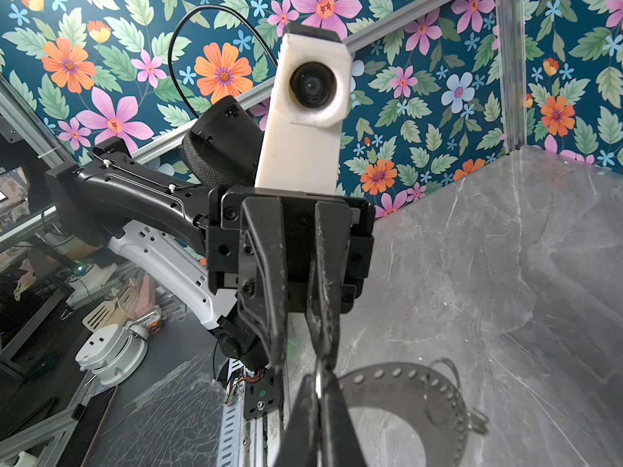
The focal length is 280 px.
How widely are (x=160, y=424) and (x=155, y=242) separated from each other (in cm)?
35.5

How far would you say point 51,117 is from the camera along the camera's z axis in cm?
59.5

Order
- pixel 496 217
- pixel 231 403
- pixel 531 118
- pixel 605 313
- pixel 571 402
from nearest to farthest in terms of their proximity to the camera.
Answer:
pixel 571 402, pixel 605 313, pixel 231 403, pixel 496 217, pixel 531 118

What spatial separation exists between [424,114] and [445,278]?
0.415 metres

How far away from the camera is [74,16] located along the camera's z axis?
1.731ft

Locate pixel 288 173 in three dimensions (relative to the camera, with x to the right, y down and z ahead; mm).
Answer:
(-13, -33, 163)

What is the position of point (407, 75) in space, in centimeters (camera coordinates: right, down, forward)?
(23.0, -35.6, 66.1)

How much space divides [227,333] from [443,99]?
0.708 m

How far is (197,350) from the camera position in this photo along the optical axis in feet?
2.161

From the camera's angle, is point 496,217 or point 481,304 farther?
point 496,217

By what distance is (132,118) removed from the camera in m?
0.619

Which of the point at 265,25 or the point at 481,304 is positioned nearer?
the point at 481,304

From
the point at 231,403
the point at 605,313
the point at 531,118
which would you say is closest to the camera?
the point at 605,313

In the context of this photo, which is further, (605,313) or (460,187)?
(460,187)

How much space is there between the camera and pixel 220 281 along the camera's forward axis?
0.590 ft

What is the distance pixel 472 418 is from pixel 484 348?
0.094 meters

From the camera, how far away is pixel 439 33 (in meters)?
0.627

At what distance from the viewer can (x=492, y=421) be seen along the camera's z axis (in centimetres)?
34.0

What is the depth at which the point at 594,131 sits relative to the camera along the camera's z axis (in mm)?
554

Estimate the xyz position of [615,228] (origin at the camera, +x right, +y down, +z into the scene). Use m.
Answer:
(0.500, -0.008, 0.446)

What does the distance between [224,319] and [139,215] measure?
8.27 inches

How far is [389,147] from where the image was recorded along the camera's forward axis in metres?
0.739

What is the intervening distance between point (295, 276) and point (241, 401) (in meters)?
0.438
